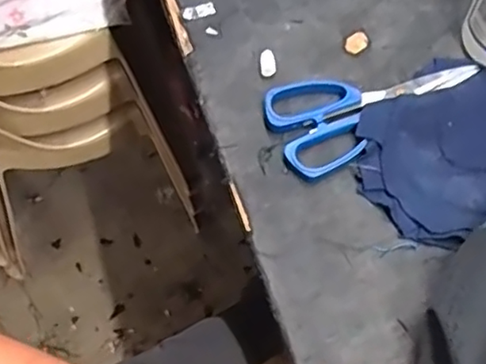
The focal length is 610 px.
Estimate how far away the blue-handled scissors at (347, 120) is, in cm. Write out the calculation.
Opposite edges: (265, 94), (478, 73)
Real span parallel to the image plane ≈ 17.1 cm
Span in pixels = √((478 - 265)² + (94 - 73)²) = 214 px
Distance from the camera = focal length × real span / span in pixels = 610 × 17.1 / 214 = 48.7 cm
